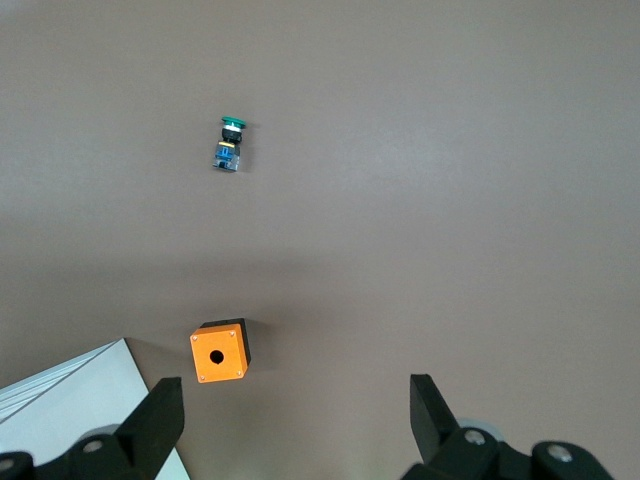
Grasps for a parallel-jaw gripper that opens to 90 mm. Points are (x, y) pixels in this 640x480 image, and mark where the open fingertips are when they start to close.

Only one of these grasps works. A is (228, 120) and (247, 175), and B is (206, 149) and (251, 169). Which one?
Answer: B

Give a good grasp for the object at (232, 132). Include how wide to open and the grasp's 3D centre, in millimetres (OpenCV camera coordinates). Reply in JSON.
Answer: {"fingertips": [[211, 140], [251, 150]], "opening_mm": 65, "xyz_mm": [-143, -151, 610]}

